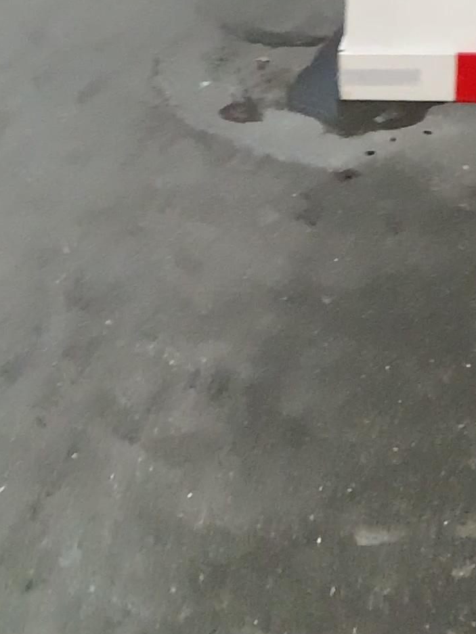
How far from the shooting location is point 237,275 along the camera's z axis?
7.91 feet

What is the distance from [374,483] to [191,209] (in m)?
1.01

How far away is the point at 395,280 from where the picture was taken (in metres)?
2.36

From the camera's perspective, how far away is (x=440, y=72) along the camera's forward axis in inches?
118

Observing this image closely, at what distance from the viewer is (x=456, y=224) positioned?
2.52 metres

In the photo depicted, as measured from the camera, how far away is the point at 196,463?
6.37 ft

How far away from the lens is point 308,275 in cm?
239

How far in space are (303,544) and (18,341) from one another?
0.80 meters

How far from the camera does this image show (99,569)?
5.80 ft

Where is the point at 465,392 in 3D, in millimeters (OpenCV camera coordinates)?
(428, 139, 2056)

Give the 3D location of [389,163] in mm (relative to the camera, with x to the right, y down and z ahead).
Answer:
(395, -397, 2774)

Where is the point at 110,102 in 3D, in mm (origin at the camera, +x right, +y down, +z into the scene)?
(-381, -636, 3161)

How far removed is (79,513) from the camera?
1866mm

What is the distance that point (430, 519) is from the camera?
1.81 meters
